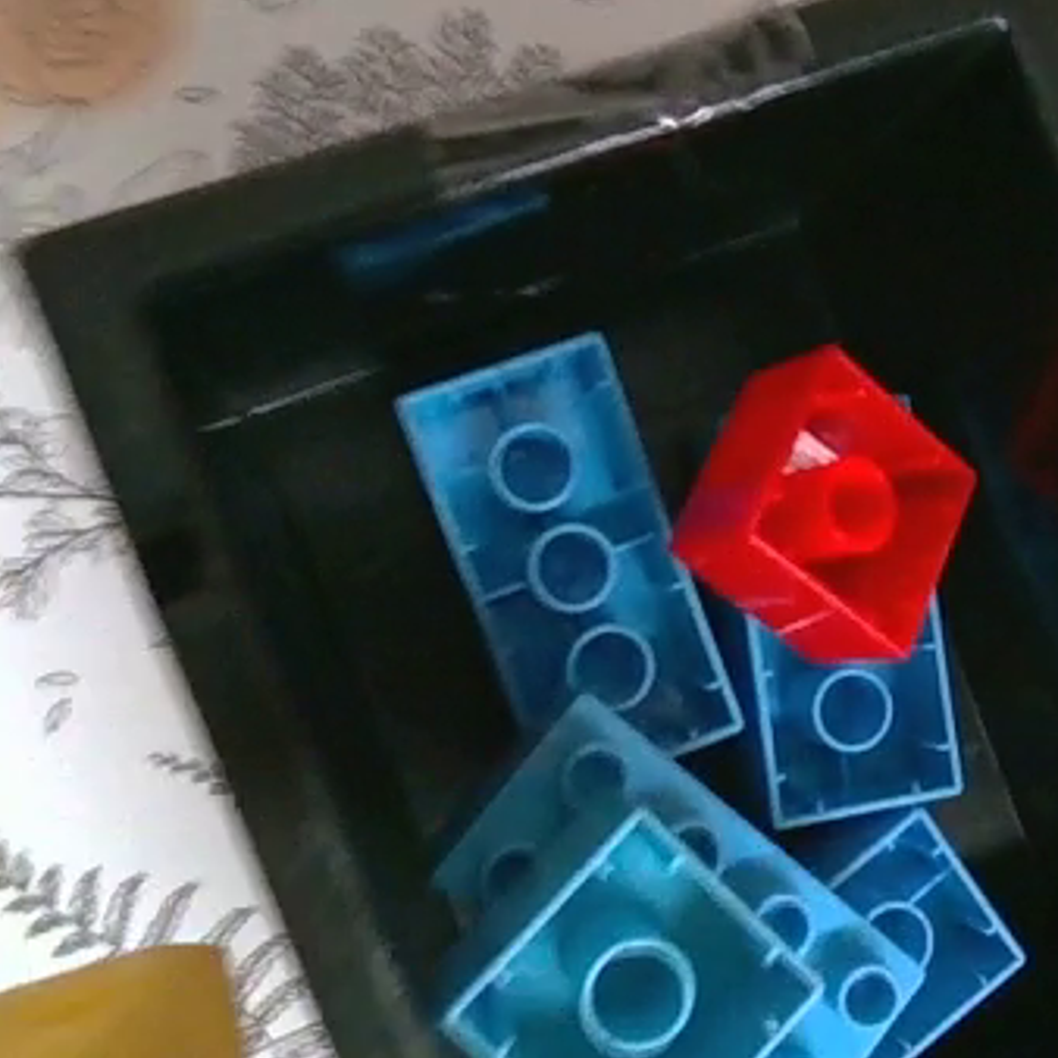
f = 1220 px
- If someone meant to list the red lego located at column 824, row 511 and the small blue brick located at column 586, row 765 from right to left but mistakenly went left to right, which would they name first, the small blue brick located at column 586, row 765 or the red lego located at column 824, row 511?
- the small blue brick
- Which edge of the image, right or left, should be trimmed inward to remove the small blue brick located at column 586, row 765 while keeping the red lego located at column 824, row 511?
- left
